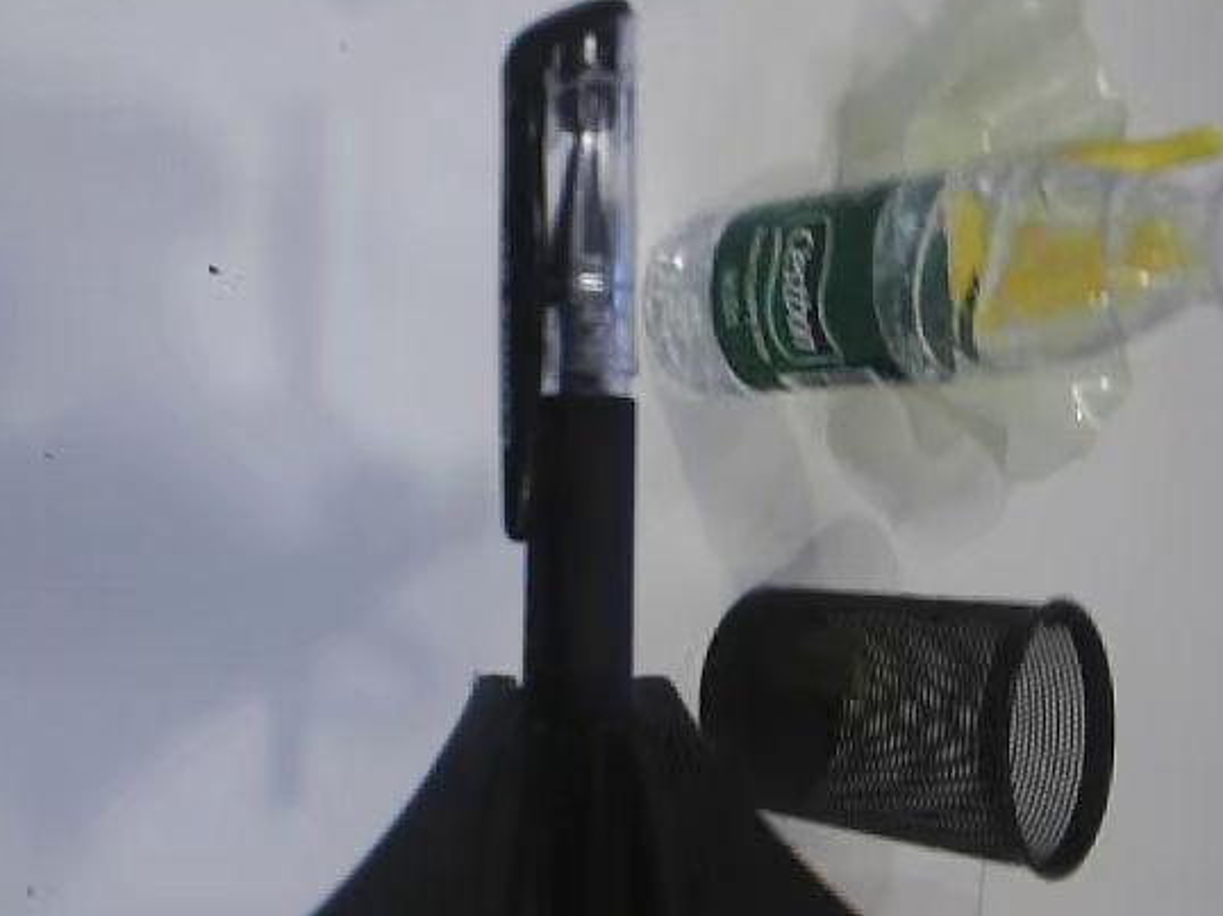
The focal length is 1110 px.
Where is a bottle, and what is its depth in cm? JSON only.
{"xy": [989, 267], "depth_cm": 28.8}
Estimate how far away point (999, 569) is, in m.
0.562
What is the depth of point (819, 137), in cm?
44.6
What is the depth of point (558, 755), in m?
0.104
